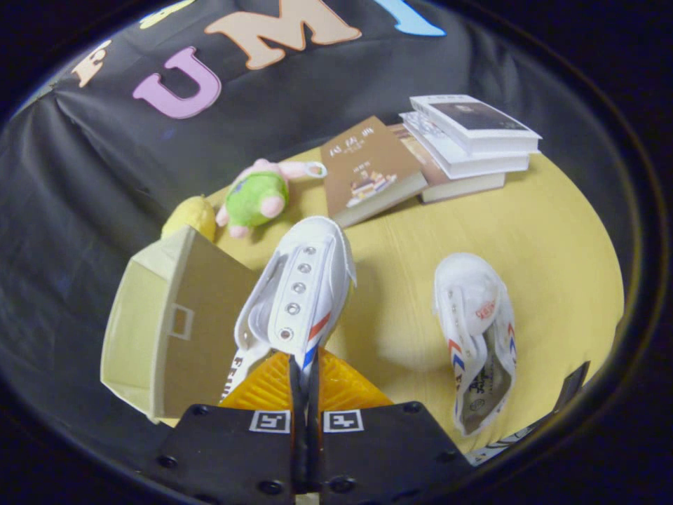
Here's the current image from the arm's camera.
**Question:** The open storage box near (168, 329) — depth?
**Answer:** Close to 6.7 in.

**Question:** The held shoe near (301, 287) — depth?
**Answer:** Close to 5.8 in.

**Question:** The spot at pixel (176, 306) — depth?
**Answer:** Close to 7.5 in.

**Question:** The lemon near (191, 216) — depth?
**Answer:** Close to 18.5 in.

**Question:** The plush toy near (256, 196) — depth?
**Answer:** Close to 14.9 in.

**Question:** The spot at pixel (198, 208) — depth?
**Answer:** Close to 19.2 in.

